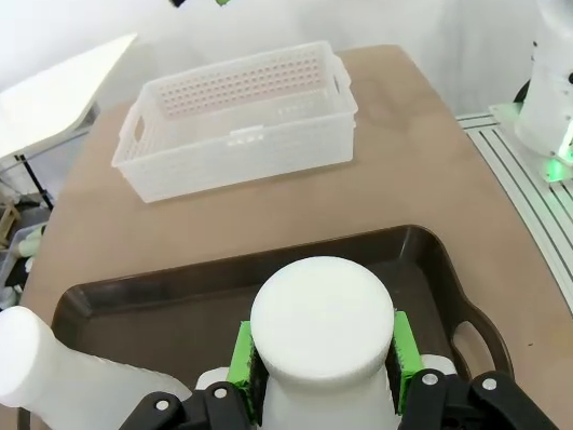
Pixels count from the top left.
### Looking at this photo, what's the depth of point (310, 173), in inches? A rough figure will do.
18 inches

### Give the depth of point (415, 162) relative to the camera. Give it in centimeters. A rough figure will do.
45 centimeters

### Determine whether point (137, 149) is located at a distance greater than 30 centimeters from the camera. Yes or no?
yes

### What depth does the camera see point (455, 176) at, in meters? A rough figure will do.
0.42 meters

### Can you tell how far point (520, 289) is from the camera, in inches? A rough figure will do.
12 inches

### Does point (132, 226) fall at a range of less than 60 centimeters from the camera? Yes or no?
yes

